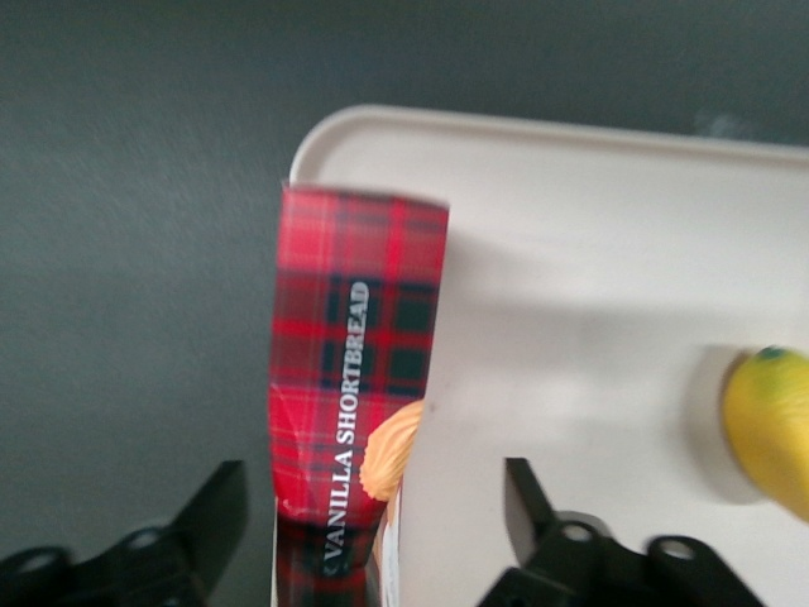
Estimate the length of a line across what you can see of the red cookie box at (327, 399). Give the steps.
True span: about 3.1 cm
Endpoints: (268, 394), (404, 407)
Apparent span = sqrt((404 - 268)^2 + (407 - 394)^2) = 137 px
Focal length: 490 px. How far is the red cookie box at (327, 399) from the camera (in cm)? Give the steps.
Depth = focal length * true span / apparent span = 490 * 3.1 / 137 = 11.1 cm
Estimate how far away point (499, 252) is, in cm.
22.4
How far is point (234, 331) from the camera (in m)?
0.221
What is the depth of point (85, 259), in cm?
21.3
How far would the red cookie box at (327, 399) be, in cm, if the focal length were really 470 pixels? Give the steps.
Depth = focal length * true span / apparent span = 470 * 3.1 / 137 = 10.6 cm
